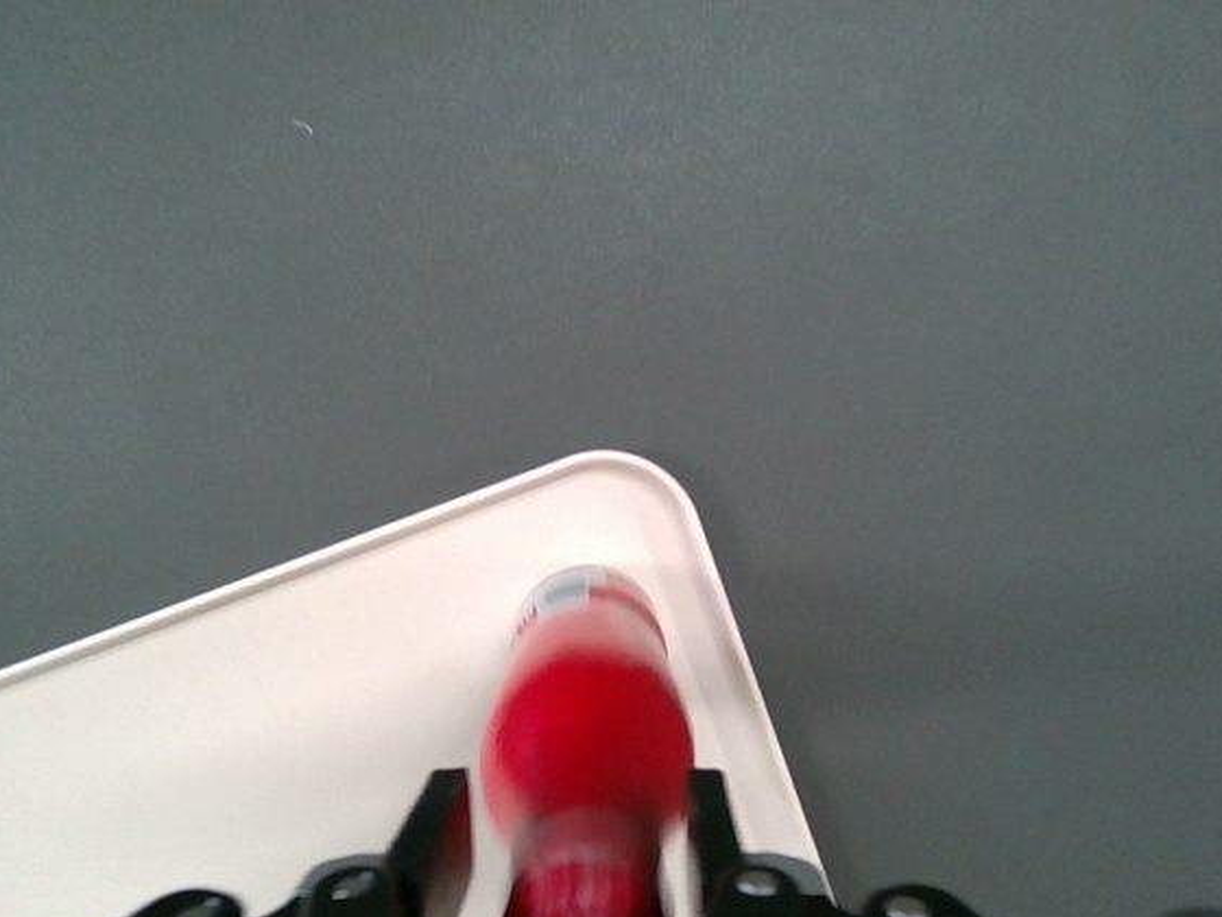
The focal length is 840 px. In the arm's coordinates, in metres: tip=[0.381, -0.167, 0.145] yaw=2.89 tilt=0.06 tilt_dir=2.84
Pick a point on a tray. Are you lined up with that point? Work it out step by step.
Tray: at (243, 736)
Going straight down, the gripper lands at: (565, 814)
Gap right in the image ≈ -0.121 m
Gap up in the image ≈ -0.040 m, after correcting for the viewing angle (in raw pixels, the point is above the landing spot)
Image right, in the arm's axes = (cos(yaw), sin(yaw)) = (cos(2.89), sin(2.89)) = (-0.969, 0.249)
Image up, in the arm's axes = (-sin(yaw), cos(yaw)) = (-0.249, -0.969)
Move = gap right × image right + gap up × image up = -0.121 × (-0.969, 0.249) + (-0.040) × (-0.249, -0.969) = (0.127, 0.009) m
Goal = tip + move = (0.381, -0.167) + (0.127, 0.009) = (0.508, -0.158) m
Length of the move = √(0.127² + 0.009²) = 0.127 m
Lined up (within 0.02 m)? 0.127 ≥ 0.02, so no
